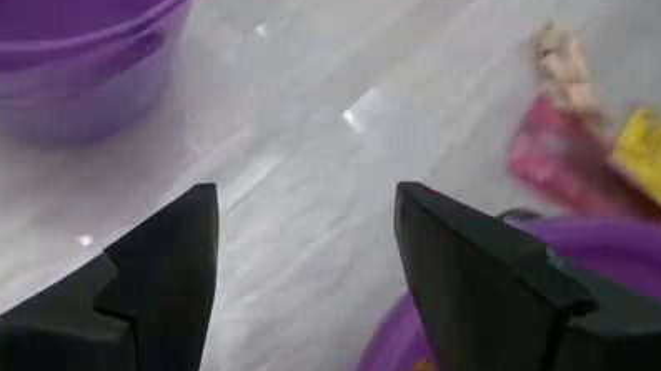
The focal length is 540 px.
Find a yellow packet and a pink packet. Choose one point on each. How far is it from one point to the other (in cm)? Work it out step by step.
Yellow packet: at (658, 158), depth: about 31.5 cm
Pink packet: at (558, 155), depth: about 31.4 cm
Gap across the image: about 6.0 cm
Depth gap = 31.5 - 31.4 = 0.1 cm
Straight-line distance = sqrt(gap across the image^2 + depth gap^2) = sqrt(6.0^2 + 0.1^2) = 6.0 cm
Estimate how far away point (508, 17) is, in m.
0.357
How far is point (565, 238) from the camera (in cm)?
14.4
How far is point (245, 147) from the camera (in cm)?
28.3
